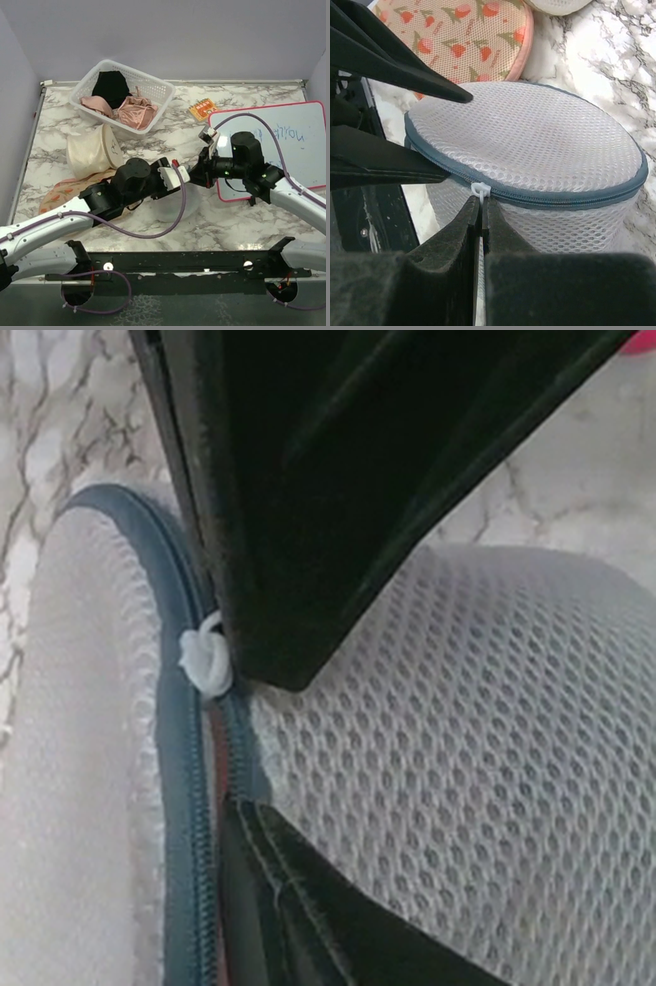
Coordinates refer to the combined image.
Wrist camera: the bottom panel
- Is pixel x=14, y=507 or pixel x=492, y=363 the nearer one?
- Pixel x=492, y=363.
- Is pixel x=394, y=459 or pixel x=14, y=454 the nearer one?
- Pixel x=394, y=459.
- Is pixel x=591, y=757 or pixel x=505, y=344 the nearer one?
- Pixel x=505, y=344.
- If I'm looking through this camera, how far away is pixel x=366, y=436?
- 5 inches.
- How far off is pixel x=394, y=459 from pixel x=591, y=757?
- 3 inches.
